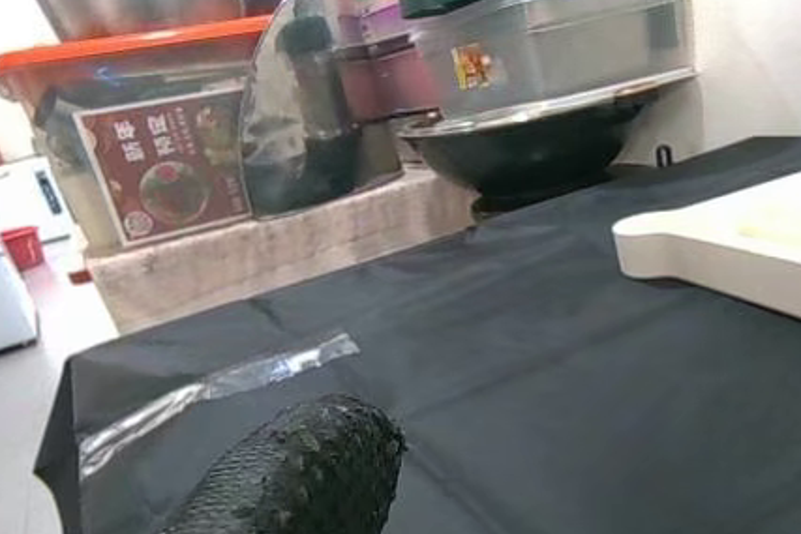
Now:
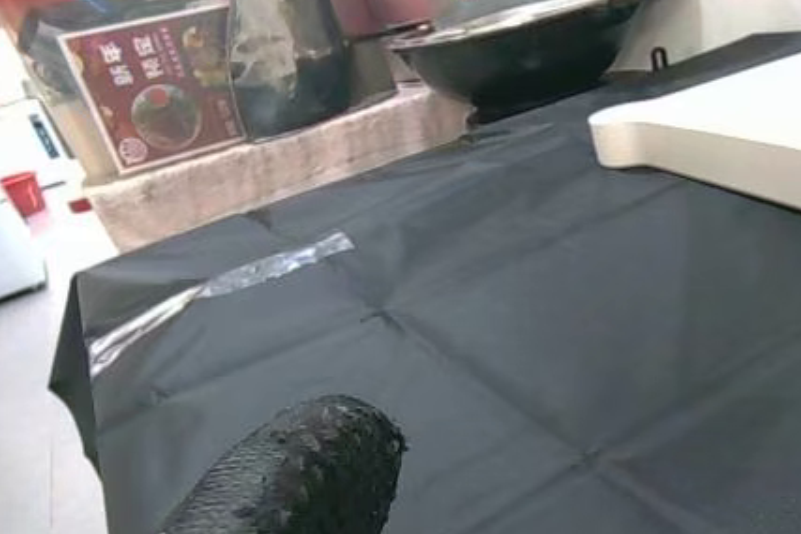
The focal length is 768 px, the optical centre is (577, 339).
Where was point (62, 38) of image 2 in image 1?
[78, 115]
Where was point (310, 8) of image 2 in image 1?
[322, 92]
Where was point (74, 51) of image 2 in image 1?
[88, 127]
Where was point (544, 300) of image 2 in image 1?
[555, 424]
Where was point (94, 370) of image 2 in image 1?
[84, 471]
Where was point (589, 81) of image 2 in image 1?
[595, 175]
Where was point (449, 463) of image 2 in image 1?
out of view
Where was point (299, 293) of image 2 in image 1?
[301, 398]
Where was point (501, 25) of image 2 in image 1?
[509, 119]
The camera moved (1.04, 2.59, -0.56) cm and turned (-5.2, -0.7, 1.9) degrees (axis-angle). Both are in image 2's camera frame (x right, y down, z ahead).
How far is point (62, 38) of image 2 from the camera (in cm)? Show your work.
In image 1: (78, 115)
Lens distortion: small
Without the rotation = (78, 115) rotated by (5.2, 0.7, -1.9) degrees = (68, 56)
Shift in y = 56 - 38 = 18 px
Pixels from centre = 56 - 339 = -283 px
Depth = (focal length × move down - pixels from centre × move ahead) / shift = (768 × 2.59 - (-283) × (-0.56)) / 18 = (1989.12 - 158.48) / 18 = 1830.64 / 18 = 101.7 cm
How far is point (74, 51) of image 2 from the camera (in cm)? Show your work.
In image 1: (88, 127)
Lens distortion: small
Without the rotation = (88, 127) rotated by (5.2, 0.7, -1.9) degrees = (79, 69)
Shift in y = 69 - 51 = 18 px
Pixels from centre = 69 - 339 = -270 px
Depth = (focal length × move down - pixels from centre × move ahead) / shift = (768 × 2.59 - (-270) × (-0.56)) / 18 = (1989.12 - 151.2) / 18 = 1837.92 / 18 = 102.1 cm
